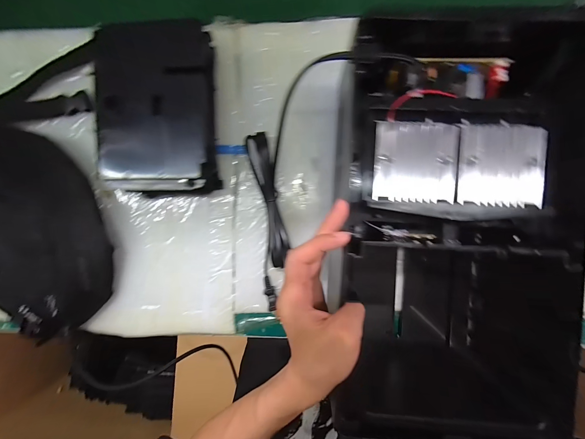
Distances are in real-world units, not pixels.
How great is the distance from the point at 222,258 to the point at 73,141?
26.3 centimetres

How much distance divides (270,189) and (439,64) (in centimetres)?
21.3

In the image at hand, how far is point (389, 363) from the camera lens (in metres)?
0.34

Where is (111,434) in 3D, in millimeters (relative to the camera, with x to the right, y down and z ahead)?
(-881, 1044, 1197)

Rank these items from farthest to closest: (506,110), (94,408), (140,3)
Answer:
(94,408), (140,3), (506,110)

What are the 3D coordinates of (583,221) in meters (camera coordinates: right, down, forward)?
(0.234, 0.001, 0.198)

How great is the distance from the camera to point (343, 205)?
0.20 metres

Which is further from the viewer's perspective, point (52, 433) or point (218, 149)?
point (52, 433)

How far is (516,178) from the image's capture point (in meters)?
0.21

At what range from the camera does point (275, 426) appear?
22.4 cm

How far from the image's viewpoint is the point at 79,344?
0.91 m

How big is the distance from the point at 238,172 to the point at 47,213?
23.1 cm

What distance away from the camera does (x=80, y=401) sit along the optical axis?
3.345 ft

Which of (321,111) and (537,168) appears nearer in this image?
(537,168)

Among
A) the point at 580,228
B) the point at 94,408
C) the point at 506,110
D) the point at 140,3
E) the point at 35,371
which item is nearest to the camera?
the point at 580,228

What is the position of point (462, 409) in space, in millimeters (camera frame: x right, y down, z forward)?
(222, 248, 323)

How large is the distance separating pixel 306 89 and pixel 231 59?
0.386 ft

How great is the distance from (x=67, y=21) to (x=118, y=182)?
431 millimetres

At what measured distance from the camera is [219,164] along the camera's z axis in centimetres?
32.9

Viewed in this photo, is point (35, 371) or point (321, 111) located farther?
point (35, 371)

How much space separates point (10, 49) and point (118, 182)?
0.925ft

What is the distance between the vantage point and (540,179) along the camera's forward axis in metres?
0.21

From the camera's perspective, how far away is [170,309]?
13.70 inches
